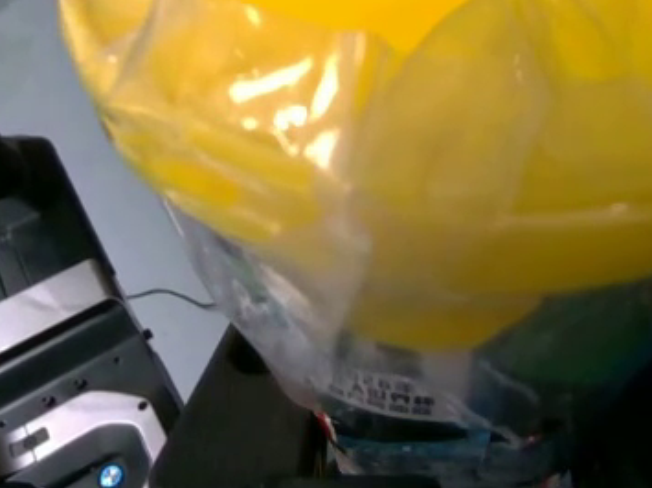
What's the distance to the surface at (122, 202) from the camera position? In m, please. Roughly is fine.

Somewhere near 1.66 m.

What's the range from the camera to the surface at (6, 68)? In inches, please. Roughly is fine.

It's 85 in away.

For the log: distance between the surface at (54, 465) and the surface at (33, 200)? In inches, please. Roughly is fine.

About 10 in apart.

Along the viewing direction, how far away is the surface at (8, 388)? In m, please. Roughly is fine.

0.49 m, roughly.

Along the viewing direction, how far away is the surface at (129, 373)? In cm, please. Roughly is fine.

Estimated at 48 cm.

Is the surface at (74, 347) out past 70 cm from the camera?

No

